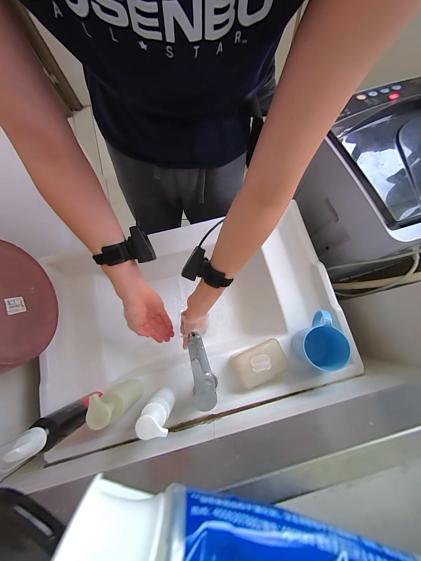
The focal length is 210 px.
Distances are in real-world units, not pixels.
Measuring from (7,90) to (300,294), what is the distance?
0.601 metres

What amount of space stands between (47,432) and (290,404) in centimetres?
43.3

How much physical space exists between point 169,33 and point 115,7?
0.046 meters

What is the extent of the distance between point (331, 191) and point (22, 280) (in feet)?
2.383

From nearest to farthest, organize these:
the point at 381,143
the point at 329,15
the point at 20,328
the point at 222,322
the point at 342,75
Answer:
the point at 329,15, the point at 342,75, the point at 20,328, the point at 381,143, the point at 222,322

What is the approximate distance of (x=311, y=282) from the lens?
1.760 feet

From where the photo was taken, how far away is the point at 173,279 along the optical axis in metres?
0.676

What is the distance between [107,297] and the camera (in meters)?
0.596

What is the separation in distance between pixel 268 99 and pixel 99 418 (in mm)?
649

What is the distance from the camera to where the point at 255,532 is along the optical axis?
6.3 centimetres

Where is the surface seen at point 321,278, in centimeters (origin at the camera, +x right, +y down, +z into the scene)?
(28.0, -0.6, 52.5)

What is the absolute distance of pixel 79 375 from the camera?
489mm

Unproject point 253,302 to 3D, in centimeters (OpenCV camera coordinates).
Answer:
(12.7, 6.5, 61.2)

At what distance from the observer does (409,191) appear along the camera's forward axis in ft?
1.352

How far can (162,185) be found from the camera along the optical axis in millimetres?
531

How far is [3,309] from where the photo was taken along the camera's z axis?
0.380m

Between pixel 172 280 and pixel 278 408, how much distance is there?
0.445m

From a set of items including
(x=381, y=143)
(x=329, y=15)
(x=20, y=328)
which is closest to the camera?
(x=329, y=15)

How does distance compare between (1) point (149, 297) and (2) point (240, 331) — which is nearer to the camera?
(1) point (149, 297)

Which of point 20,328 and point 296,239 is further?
point 296,239

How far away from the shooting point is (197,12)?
0.180 meters

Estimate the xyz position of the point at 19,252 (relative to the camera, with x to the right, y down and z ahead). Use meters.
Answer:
(-0.400, -0.059, 0.437)
